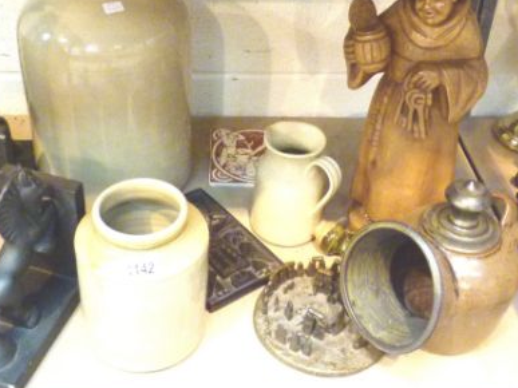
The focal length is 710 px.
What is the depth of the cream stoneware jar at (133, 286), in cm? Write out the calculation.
Edges: (142, 177), (142, 372)
Real size ≈ 18.5 cm
Size in pixels = 372 − 177 = 195 px
Distance = focal length × real size ÷ size in pixels = 710 × 18.5 ÷ 195 = 67.4 cm
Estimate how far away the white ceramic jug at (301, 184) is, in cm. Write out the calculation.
Edges: (295, 120), (295, 246)
Real size ≈ 14.6 cm
Size in pixels = 246 − 120 = 126 px
Distance = focal length × real size ÷ size in pixels = 710 × 14.6 ÷ 126 = 82.3 cm
